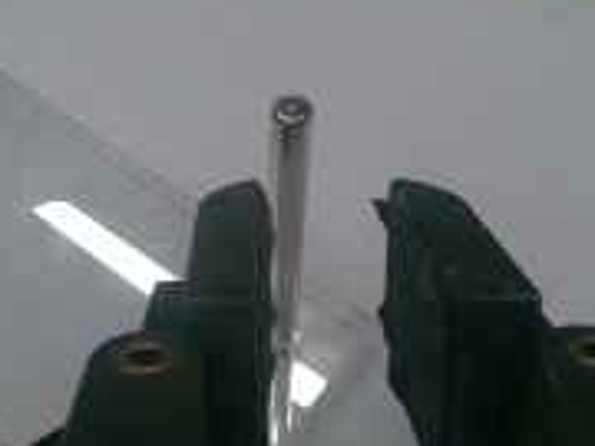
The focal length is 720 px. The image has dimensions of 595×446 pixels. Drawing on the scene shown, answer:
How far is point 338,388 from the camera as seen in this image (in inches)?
6.09

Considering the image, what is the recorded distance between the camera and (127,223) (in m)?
0.18

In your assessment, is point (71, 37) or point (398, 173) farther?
point (71, 37)

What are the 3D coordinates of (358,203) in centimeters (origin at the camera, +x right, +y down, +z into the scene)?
(1.5, -0.5, 18.6)

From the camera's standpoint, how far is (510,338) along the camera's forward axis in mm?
74

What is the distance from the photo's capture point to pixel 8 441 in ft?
0.47

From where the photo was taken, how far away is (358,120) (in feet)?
0.67

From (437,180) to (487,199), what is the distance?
1.4cm

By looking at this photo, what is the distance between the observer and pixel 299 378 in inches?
6.11

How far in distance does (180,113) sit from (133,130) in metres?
0.01

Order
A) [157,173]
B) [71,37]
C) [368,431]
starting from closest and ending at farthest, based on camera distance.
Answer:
[368,431] → [157,173] → [71,37]

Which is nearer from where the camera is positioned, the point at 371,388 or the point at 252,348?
the point at 252,348

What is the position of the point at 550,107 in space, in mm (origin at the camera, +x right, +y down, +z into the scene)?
(73, -34, 212)

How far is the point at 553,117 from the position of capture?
209 millimetres

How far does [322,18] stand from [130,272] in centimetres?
11.2

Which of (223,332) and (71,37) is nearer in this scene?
(223,332)

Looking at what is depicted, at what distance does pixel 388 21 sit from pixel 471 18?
28 millimetres

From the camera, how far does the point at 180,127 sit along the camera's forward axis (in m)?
0.20

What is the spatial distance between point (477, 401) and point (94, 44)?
179 mm

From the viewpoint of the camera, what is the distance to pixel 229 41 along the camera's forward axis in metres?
0.22

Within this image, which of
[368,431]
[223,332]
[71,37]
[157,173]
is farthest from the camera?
[71,37]

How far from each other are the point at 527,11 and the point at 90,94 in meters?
0.14

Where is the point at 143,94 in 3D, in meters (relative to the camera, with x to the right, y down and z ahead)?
(-0.045, -0.037, 0.205)
